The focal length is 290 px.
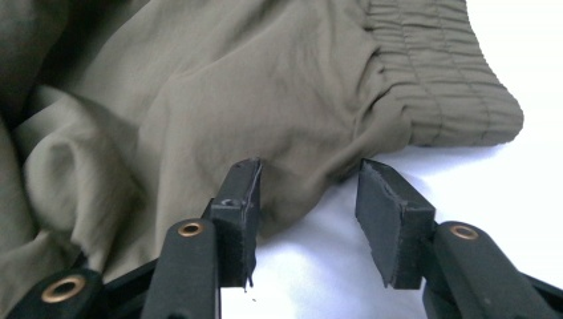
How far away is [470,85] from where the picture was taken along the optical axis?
9.9cm

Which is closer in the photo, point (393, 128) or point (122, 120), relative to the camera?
point (393, 128)

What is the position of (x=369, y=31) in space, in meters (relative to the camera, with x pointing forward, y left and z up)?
(0.114, -0.036, 0.052)

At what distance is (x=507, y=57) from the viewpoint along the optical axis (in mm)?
132

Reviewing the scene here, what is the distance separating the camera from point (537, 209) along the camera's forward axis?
0.347 feet

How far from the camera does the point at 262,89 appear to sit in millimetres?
112

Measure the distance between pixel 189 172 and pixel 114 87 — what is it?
0.08 metres

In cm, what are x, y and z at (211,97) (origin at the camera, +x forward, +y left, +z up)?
(11.8, 2.8, 2.6)

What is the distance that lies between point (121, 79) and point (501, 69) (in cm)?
18.7

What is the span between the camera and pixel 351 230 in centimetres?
10.6

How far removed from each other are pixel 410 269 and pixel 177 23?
164 millimetres

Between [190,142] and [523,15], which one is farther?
[523,15]

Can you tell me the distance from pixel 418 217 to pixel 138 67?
5.98 inches

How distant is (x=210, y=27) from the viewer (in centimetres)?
14.7

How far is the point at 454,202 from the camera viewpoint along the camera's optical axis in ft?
0.37

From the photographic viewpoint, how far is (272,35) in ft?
0.39

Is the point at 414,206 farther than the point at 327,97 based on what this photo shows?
No

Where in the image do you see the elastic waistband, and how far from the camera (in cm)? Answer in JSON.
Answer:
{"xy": [440, 87], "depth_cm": 9.9}
